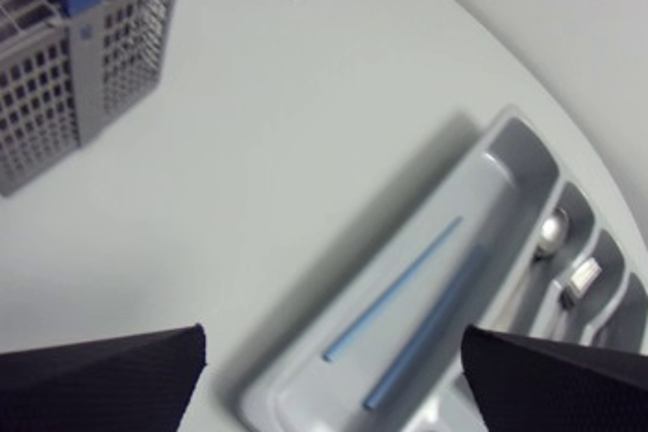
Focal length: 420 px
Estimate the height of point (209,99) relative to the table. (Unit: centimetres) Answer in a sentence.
Point (209,99) is 0.0 centimetres above the table.

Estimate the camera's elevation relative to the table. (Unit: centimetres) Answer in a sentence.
The camera is 25.4 centimetres above the table.

